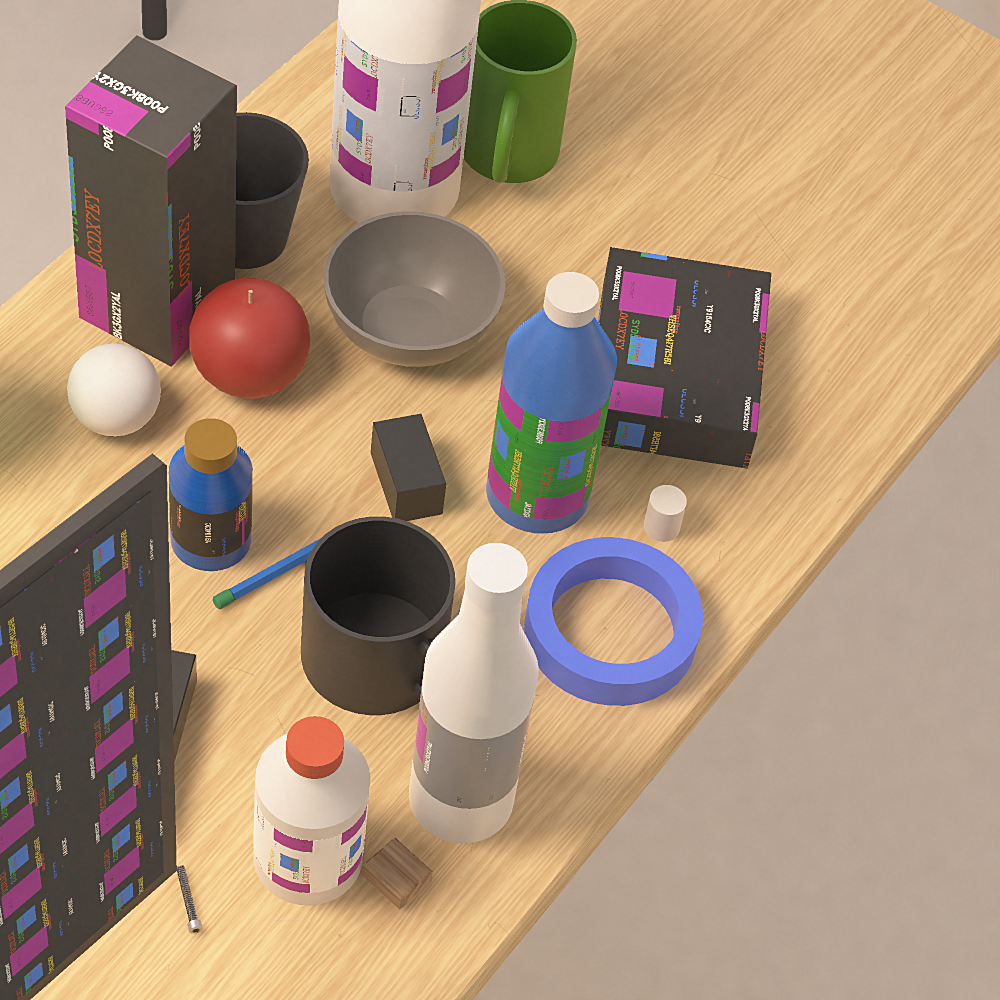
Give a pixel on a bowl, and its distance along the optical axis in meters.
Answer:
[413, 287], 1.673 meters

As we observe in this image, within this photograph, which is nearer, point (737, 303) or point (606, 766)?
point (606, 766)

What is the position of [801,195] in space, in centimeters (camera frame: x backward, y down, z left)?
(-175.9, -20.8, -20.6)

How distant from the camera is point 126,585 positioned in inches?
40.17

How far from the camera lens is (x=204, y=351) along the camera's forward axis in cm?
157.1

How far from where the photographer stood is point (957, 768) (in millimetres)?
2434

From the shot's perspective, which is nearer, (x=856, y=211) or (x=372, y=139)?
(x=372, y=139)

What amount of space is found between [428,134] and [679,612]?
0.355m

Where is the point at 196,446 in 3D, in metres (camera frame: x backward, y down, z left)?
(-1.465, -0.031, 0.173)

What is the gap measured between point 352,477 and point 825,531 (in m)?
0.295

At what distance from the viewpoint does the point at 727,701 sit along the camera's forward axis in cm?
245.5

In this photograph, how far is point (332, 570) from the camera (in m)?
1.493

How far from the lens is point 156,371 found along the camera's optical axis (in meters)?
1.571

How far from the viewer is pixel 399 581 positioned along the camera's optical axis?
151.7 cm

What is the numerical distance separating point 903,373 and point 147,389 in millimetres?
491

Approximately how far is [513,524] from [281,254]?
0.259 meters

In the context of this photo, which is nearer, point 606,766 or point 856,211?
point 606,766

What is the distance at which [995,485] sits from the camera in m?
2.637
